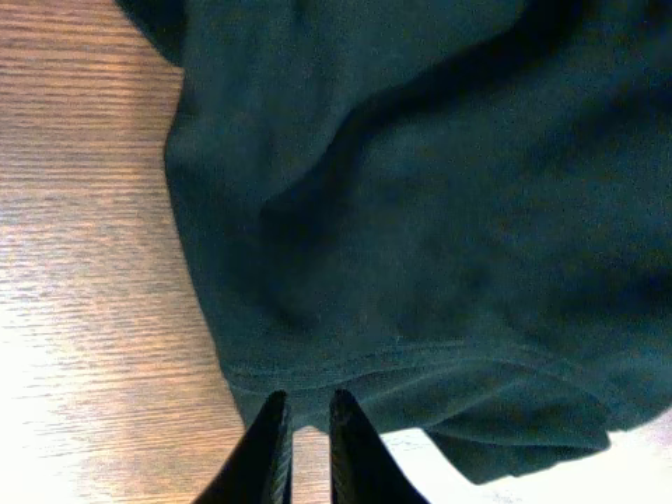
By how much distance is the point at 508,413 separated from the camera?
0.196 meters

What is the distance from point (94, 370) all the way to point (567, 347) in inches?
7.01

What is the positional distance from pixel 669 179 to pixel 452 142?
8.8 cm

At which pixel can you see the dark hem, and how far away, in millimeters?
(427, 349), 171 millimeters

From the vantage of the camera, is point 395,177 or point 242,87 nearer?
point 242,87

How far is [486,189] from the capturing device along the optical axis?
160mm

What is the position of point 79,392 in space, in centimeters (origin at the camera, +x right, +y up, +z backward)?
(-9.0, -4.9, -15.4)

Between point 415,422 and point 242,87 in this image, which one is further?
point 415,422

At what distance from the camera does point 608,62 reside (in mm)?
152

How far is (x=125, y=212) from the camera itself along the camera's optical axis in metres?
0.137

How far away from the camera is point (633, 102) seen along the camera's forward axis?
0.522 feet

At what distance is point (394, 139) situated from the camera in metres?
0.145

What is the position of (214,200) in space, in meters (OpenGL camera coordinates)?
(-0.038, 0.016, -0.141)

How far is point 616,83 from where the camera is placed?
0.511ft

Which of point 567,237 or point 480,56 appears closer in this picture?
point 480,56

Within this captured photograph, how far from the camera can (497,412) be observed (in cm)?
19.5

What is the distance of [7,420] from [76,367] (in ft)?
0.106

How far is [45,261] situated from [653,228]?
0.217 meters
